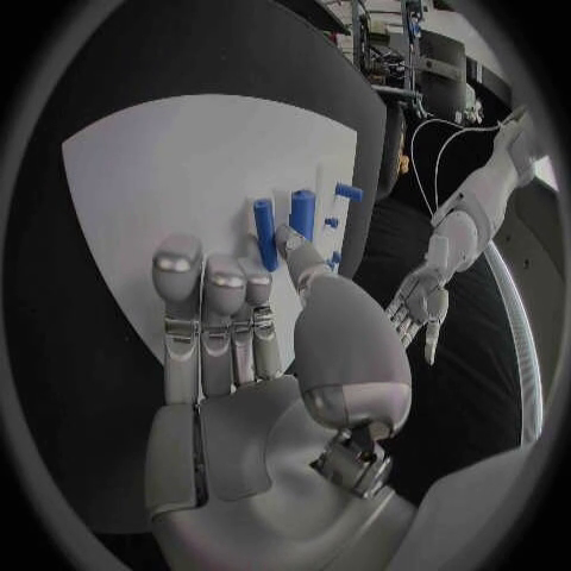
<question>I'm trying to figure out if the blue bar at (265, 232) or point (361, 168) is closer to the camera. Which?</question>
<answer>the blue bar at (265, 232)</answer>
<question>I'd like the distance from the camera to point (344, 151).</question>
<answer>I'd estimate 22.5 centimetres.</answer>
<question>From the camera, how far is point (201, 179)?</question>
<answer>Around 9.1 centimetres.</answer>
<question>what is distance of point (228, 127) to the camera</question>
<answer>Somewhere near 8.9 centimetres.</answer>
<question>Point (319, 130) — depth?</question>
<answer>The camera is 15.9 centimetres from point (319, 130).</answer>
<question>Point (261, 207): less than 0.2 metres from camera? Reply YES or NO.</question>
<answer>YES</answer>
